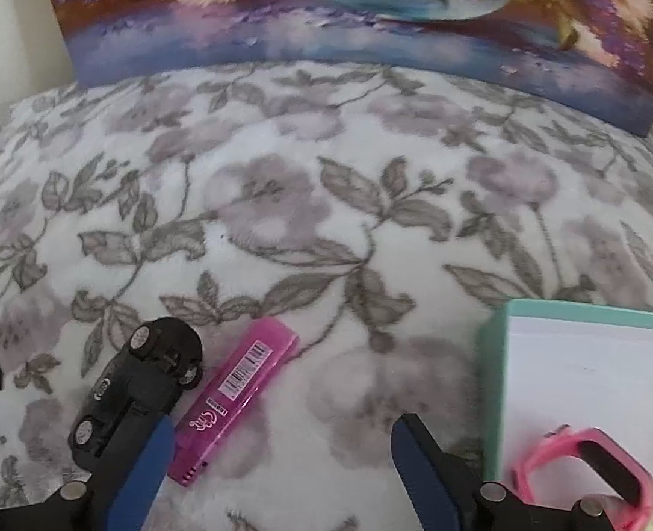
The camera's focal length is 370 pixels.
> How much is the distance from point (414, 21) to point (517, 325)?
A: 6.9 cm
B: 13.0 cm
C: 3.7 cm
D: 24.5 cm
D
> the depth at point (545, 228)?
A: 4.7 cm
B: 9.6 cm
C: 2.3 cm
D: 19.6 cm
D
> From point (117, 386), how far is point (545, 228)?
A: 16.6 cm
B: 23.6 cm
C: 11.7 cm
B
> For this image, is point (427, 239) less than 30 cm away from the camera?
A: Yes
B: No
A
